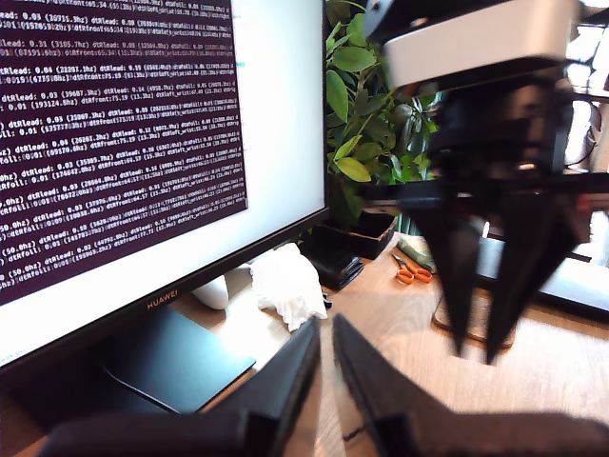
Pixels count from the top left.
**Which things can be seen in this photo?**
The photo shows a monitor displaying text, a leafy plant, orange-handled scissors, a crumpled white item, a wooden desk and dark robotic gripper parts.

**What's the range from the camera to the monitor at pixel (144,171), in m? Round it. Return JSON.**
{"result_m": 0.34}

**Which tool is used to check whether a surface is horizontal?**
A spirit level.

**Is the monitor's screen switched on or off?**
The monitor's screen is switched on.

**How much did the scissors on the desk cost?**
The price of the scissors cannot be determined from the photo.

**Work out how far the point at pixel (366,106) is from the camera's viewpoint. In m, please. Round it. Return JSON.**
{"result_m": 0.65}

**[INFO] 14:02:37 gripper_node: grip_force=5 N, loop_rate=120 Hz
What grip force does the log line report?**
The log line reports a grip force of 5 N.

